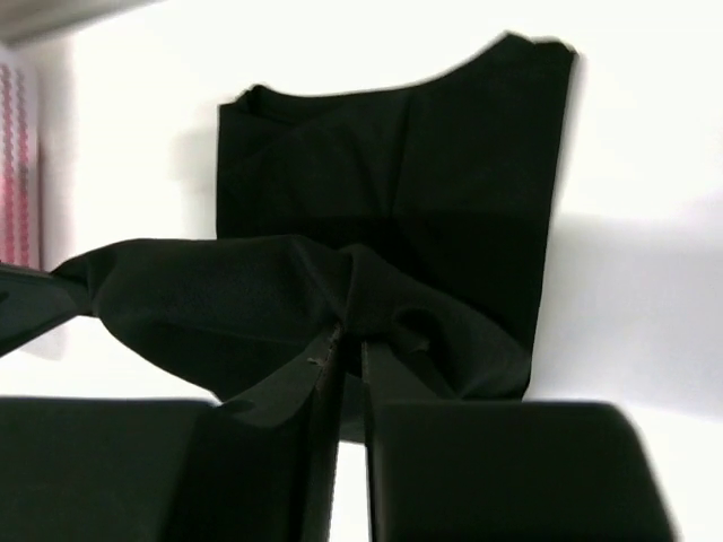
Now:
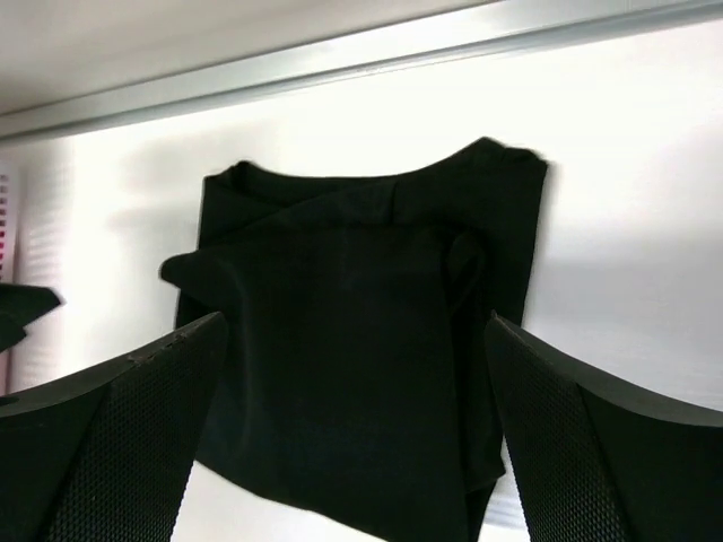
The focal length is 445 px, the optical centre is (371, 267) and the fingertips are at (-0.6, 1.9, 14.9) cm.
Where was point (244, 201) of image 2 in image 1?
[261, 122]
